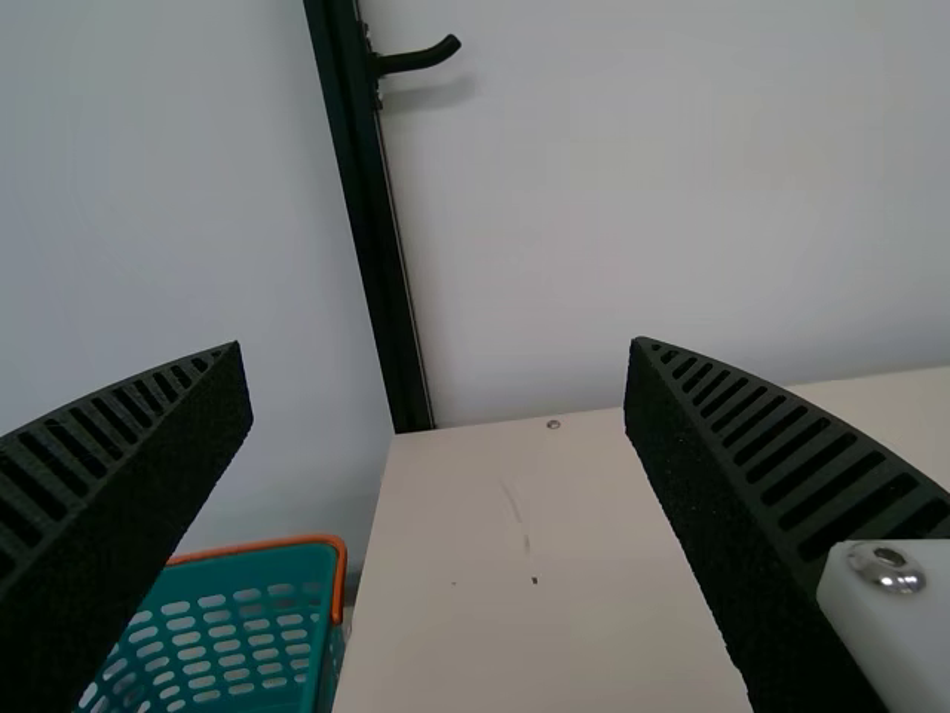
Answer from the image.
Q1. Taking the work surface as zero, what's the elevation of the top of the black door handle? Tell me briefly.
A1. It reaches 14.3 inches.

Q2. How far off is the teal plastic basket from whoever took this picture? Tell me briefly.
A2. Close to 22.4 inches.

